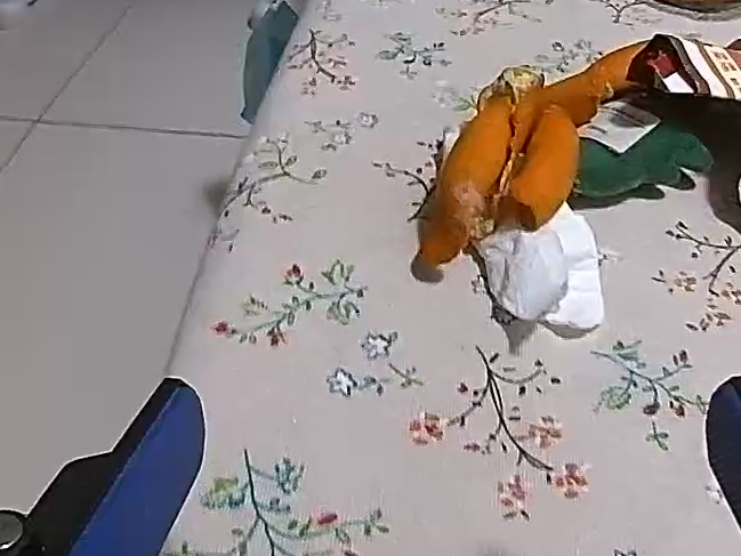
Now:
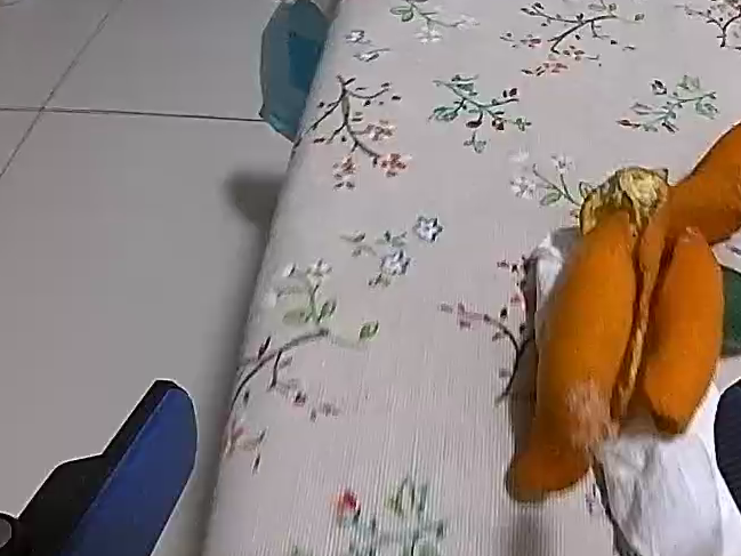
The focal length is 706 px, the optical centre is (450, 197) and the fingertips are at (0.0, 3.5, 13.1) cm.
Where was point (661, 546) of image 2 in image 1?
[524, 300]
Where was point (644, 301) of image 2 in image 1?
[515, 143]
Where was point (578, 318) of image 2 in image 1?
[465, 148]
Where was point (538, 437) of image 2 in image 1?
[435, 232]
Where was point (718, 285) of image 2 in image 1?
[574, 141]
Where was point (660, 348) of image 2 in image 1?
[525, 171]
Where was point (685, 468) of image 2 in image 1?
[541, 247]
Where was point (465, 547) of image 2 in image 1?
[378, 304]
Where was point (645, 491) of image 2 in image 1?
[513, 265]
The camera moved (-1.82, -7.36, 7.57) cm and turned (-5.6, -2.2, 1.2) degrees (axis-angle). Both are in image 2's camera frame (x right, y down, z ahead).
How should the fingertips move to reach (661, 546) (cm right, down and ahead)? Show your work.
In image 1: (524, 300)
Lens distortion: too large to triangulate
Depth by eye: about 15.0 cm
Right of the camera: about 5.1 cm
Down from the camera: about 8.4 cm
From the fingertips = (right, down, depth) - fingertips = (5.1, 8.4, 15.0) - (0.0, 3.5, 13.1) = (5.1, 4.9, 1.9) cm
Between the fingers? no
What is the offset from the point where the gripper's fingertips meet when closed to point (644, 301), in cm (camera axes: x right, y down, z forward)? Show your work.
In image 1: (515, 143)
Lens distortion: small
With the camera's turn undone = (515, 143) rotated by (5.6, 2.2, -1.2) degrees = (542, 71)
Shift in y = 71 - 301 = -230 px
Pixels from centre = 71 - 197 = -126 px
Depth = (focal length * move down - pixels from centre * move ahead) / shift = (706 * (-7.36) - (-126) * 7.57) / (-230) = (-5196.16 - (-953.82)) / (-230) = -4242.34 / (-230) = 18.4 cm
Right of the camera: about 5.3 cm
Down from the camera: about 2.8 cm
From the fingertips = (right, down, depth) - fingertips = (5.3, 2.8, 18.4) - (0.0, 3.5, 13.1) = (5.3, -0.7, 5.3) cm
Between the fingers? no
